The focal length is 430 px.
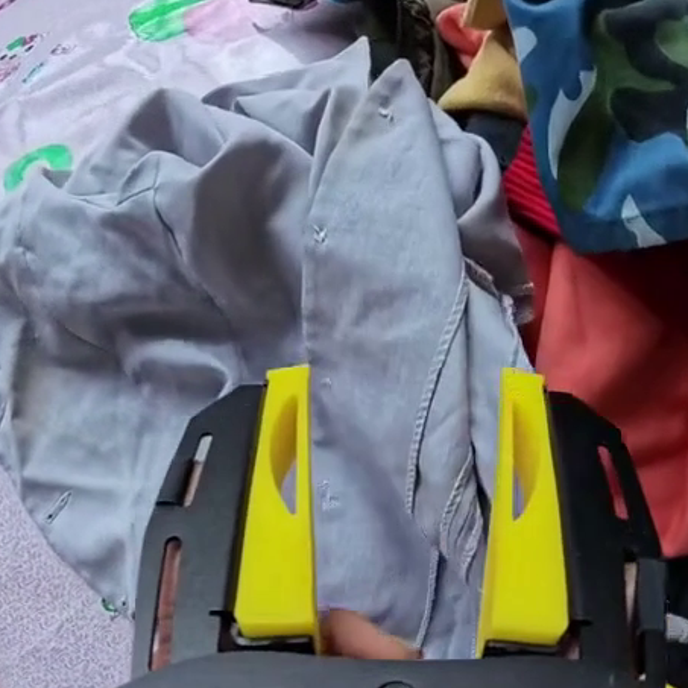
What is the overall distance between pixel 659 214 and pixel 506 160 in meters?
0.126

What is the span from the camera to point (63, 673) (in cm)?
25.8

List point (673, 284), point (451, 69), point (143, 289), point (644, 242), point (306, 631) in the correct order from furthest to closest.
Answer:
point (451, 69), point (143, 289), point (673, 284), point (644, 242), point (306, 631)

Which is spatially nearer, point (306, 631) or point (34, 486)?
point (306, 631)

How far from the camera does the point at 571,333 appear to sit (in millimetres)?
239

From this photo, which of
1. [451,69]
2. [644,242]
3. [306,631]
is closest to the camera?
[306,631]

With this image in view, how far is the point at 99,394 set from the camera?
13.12 inches

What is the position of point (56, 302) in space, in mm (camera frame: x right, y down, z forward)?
(-228, -36, 298)

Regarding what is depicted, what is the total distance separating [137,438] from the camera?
324 millimetres

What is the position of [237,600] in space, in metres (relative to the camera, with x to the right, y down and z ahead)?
(-0.019, 0.043, 0.063)

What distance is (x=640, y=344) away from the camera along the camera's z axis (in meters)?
0.223

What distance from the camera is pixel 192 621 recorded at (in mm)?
60

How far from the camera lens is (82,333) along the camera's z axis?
0.317m

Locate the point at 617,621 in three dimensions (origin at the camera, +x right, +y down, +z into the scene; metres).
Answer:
(0.046, 0.047, 0.053)

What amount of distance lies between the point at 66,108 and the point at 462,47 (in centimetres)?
45.9

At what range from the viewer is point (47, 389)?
332mm

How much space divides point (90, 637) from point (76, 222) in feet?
1.094

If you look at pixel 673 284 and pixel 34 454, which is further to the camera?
pixel 34 454

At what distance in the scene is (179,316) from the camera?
309 mm

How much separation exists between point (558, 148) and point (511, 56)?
0.131 m

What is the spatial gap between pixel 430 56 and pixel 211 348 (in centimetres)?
33.5

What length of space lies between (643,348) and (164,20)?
2.221 ft

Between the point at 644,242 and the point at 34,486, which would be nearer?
the point at 644,242
